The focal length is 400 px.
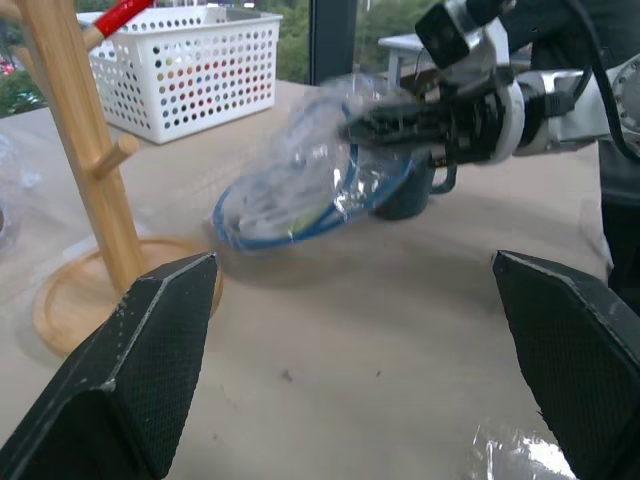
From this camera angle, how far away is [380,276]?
0.974ft

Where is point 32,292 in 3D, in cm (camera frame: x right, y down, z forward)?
(-20.4, 3.6, 27.8)

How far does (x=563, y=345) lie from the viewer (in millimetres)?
72

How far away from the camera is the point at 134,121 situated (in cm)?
51.6

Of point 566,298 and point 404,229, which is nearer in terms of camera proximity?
point 566,298

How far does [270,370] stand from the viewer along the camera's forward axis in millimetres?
228

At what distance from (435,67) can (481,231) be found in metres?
0.150

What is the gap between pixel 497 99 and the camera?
25.2 centimetres

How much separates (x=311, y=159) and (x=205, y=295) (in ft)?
0.727

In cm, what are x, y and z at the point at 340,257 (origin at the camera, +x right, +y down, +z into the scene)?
(1.6, 1.3, 31.3)

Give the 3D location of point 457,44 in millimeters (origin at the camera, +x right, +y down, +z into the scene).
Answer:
(90, -129, 256)

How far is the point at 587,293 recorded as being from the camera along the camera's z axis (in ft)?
0.229

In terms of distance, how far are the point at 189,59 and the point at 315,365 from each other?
42.8 centimetres

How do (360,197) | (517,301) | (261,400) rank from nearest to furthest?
(517,301), (261,400), (360,197)

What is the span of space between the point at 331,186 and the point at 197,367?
0.210 metres

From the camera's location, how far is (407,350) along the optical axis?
0.243m

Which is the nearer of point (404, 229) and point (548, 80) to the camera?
point (548, 80)

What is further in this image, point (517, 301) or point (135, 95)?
point (135, 95)

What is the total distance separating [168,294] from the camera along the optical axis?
0.073 m

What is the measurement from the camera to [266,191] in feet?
1.041

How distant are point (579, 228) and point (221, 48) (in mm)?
472

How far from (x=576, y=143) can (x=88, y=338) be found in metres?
0.322

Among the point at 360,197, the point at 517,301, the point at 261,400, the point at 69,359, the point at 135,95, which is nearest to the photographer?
the point at 69,359
